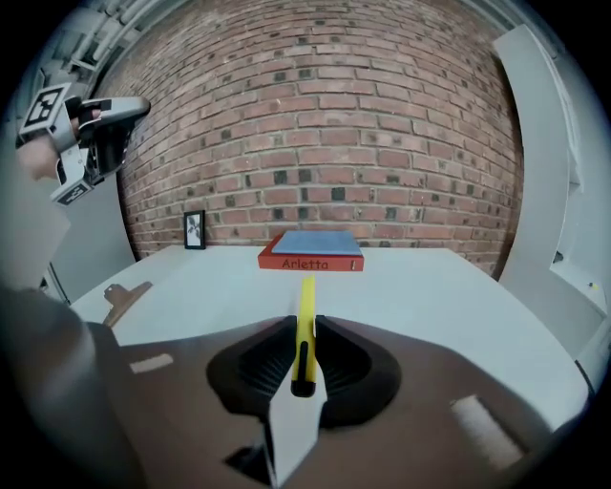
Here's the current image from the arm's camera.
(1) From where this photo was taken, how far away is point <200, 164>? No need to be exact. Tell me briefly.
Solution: The camera is 421 millimeters from point <200, 164>.
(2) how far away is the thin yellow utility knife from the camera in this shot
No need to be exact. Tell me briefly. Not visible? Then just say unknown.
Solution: 104 millimeters.
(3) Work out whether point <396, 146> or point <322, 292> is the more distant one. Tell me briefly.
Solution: That's point <396, 146>.
